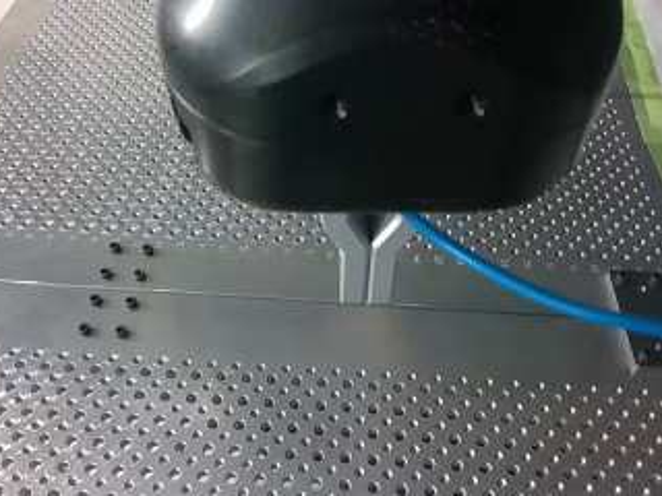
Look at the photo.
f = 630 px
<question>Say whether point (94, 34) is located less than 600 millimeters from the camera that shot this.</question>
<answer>no</answer>
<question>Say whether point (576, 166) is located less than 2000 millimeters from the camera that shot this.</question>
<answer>yes</answer>
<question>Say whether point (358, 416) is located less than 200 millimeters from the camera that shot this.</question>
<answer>no</answer>
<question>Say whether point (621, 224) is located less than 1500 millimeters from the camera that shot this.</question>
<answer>yes</answer>
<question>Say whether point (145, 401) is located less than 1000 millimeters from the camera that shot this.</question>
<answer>yes</answer>
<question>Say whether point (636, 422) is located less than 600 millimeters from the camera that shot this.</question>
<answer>yes</answer>
